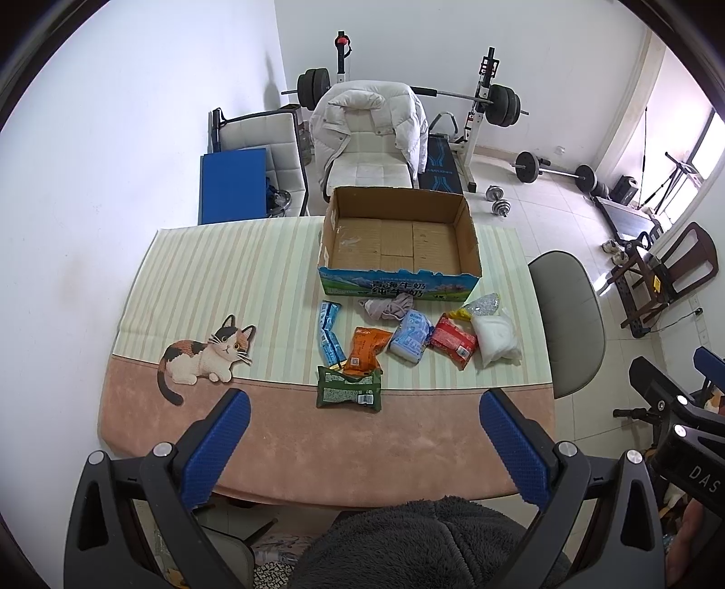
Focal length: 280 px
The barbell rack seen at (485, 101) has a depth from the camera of 137 centimeters.
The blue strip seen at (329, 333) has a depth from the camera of 56 centimeters.
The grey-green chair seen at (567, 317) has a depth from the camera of 55 centimeters.
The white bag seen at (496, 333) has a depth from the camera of 53 centimeters.
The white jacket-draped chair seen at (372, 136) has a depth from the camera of 129 centimeters.
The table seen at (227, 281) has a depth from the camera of 65 centimeters.
